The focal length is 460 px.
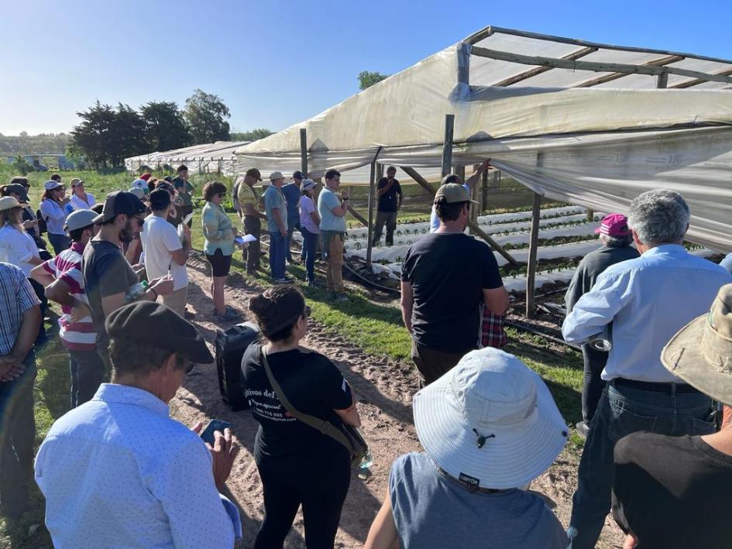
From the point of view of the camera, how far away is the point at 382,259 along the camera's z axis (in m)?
8.77

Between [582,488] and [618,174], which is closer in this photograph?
[582,488]

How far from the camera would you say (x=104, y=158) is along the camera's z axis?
164ft

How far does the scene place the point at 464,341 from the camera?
9.54ft

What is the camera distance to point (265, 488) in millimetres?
2135

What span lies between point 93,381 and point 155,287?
0.80 meters

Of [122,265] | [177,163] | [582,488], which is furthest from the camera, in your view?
[177,163]

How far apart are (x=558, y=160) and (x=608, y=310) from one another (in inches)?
111

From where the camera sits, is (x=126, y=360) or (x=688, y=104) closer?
(x=126, y=360)

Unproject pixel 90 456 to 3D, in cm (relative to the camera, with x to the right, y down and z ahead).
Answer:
(-70, 46, 116)

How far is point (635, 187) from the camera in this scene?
3.86 m

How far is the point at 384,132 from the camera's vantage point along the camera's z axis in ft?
22.2

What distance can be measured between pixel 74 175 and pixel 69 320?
47.4m

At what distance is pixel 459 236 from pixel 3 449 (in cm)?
325

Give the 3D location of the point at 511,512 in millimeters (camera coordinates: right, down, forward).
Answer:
(362, 591, 1138)

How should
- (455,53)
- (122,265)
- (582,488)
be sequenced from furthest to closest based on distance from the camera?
1. (455,53)
2. (122,265)
3. (582,488)

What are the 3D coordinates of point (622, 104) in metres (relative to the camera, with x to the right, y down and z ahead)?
(2.27, -1.51, 4.04)

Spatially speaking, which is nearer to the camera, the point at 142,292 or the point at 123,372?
the point at 123,372

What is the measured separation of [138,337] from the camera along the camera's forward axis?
1.33 metres

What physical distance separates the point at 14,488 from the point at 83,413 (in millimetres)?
2544

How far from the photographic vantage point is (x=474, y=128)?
5.30m

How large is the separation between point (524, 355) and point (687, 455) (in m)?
4.13

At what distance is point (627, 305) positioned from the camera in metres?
2.06
